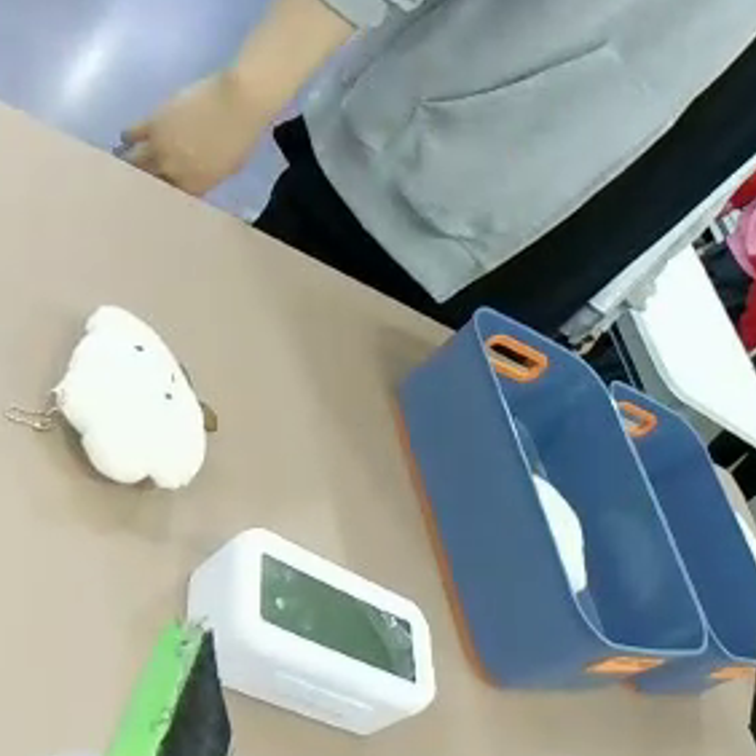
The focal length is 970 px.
The white toy at 130,400: how wide?
Maybe 90 millimetres.
What depth does the camera see the white toy at 130,400 at?
The white toy at 130,400 sits about 463 millimetres away.
